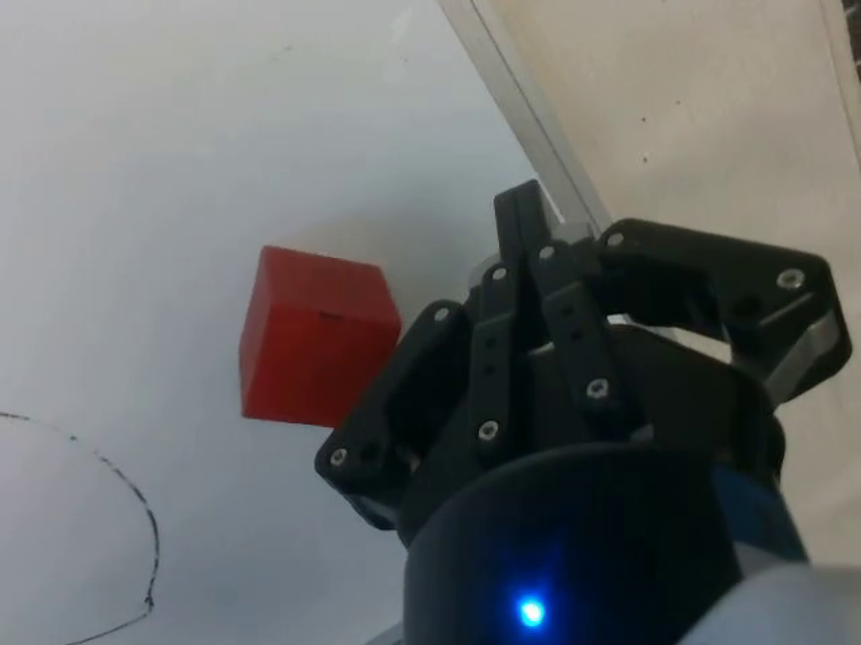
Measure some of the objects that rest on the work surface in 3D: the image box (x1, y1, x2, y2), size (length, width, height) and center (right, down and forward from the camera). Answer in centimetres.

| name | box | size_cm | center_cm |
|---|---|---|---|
| red cube | [239, 246, 401, 427] | [4.9, 4.9, 5.4] | [-4.7, 0.3, 31.9] |

